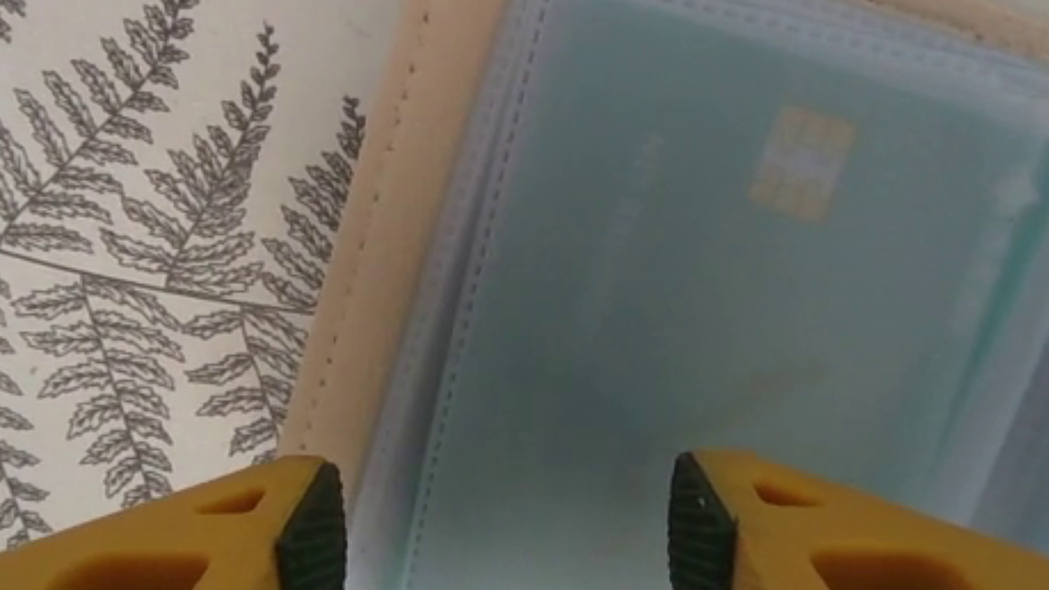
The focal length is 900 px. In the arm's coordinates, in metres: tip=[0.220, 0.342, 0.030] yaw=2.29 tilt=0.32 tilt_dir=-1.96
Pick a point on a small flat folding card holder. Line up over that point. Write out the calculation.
Small flat folding card holder: at (478, 307)
Where the gripper would land: (528, 427)
Offset right in the image: about -0.005 m
Offset up in the image: about 0.015 m
Image right, in the arm's axes = (cos(yaw), sin(yaw)) = (cos(2.29), sin(2.29)) = (-0.659, 0.752)
Image up, in the arm's axes = (-sin(yaw), cos(yaw)) = (-0.752, -0.659)
Move = offset right * image right + offset up * image up = -0.005 * (-0.659, 0.752) + 0.015 * (-0.752, -0.659) = (-0.008, -0.014) m
Target = tip + move = (0.220, 0.342) + (-0.008, -0.014) = (0.212, 0.328) m
Distance to move = sqrt((-0.008)^2 + (-0.014)^2) = 0.016 m
Lined up already (within 0.02 m)? 0.016 < 0.02, so yes
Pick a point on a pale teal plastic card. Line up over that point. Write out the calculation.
Pale teal plastic card: at (778, 307)
Where the gripper would land: (528, 427)
Offset right in the image: about 0.029 m
Offset up in the image: about 0.015 m
Image right, in the arm's axes = (cos(yaw), sin(yaw)) = (cos(2.29), sin(2.29)) = (-0.659, 0.752)
Image up, in the arm's axes = (-sin(yaw), cos(yaw)) = (-0.752, -0.659)
Move = offset right * image right + offset up * image up = 0.029 * (-0.659, 0.752) + 0.015 * (-0.752, -0.659) = (-0.030, 0.012) m
Target = tip + move = (0.220, 0.342) + (-0.030, 0.012) = (0.190, 0.354) m
Distance to move = sqrt((-0.030)^2 + 0.012^2) = 0.032 m
Lined up already (within 0.02 m)? 0.032 >= 0.02, so no
